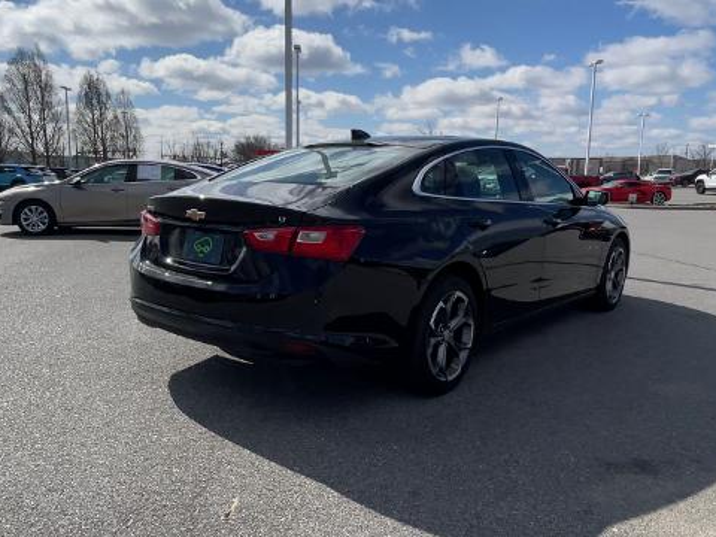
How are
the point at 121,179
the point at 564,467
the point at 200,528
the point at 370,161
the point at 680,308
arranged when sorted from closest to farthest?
the point at 200,528 → the point at 564,467 → the point at 370,161 → the point at 680,308 → the point at 121,179

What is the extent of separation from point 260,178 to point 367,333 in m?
1.41

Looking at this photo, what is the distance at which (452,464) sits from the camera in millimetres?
3116

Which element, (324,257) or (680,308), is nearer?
(324,257)

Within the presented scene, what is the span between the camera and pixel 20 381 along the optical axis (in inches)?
161

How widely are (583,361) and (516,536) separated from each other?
8.47 feet

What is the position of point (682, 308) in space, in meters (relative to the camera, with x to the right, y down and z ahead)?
(3.53, 0.43, 6.79)

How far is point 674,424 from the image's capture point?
3.67 metres

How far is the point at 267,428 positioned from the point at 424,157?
1.96 metres

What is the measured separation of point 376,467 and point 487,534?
70 centimetres

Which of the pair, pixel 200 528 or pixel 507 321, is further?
pixel 507 321

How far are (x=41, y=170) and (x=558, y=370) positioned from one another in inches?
1708

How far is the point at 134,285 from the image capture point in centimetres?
403

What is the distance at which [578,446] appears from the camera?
3342mm

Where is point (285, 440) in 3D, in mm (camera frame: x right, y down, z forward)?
(-380, 906, 3335)

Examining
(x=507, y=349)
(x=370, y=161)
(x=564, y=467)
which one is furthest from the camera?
(x=507, y=349)

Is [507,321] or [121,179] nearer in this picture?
[507,321]

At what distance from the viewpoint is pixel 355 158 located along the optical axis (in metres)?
4.30

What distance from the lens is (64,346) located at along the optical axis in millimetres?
4849

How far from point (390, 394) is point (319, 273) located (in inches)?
43.4

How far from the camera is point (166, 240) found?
12.8 feet

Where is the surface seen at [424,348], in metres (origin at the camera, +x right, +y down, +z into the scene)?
(0.40, 0.48, 3.76)

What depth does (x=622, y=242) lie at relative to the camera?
6651mm
